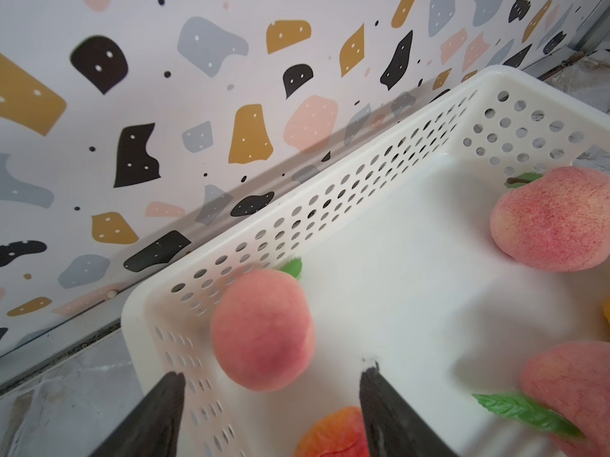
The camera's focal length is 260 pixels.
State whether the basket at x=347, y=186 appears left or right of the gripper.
right

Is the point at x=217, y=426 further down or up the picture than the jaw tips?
down

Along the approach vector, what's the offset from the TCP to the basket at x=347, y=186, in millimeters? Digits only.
128

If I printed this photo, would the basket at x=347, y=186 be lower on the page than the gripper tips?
no

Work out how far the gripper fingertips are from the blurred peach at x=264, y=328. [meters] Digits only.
0.046

